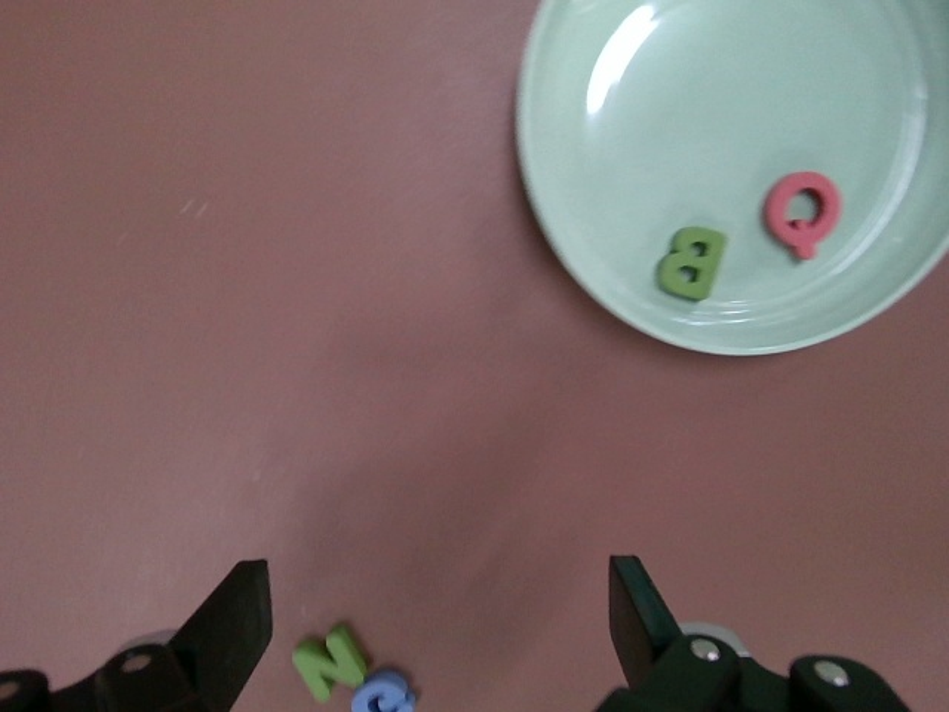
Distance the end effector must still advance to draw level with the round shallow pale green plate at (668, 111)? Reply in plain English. The round shallow pale green plate at (668, 111) lies ahead of the gripper tips, along the gripper axis, by 10.7 cm.
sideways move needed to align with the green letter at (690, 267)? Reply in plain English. Relative to the jaws, the side-to-side position of the green letter at (690, 267) is 10.9 cm to the right.
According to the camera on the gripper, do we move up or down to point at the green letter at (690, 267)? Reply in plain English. From the wrist cam's viewpoint, getting the tool on the green letter at (690, 267) means going up.
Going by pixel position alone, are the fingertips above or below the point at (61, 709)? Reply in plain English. In the 2D image, the fingertips are above the point at (61, 709).
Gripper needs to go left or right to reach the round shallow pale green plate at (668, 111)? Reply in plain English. With the gripper as reference, the round shallow pale green plate at (668, 111) sits to the right.
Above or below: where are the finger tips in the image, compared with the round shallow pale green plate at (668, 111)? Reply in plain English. In the image, the finger tips are below the round shallow pale green plate at (668, 111).
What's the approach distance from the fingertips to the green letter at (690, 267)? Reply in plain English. The approach depth from the fingertips to the green letter at (690, 267) is about 10.7 cm.
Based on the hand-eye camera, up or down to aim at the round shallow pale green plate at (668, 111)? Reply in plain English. For pointing at the round shallow pale green plate at (668, 111), the required shift in the wrist image is up.
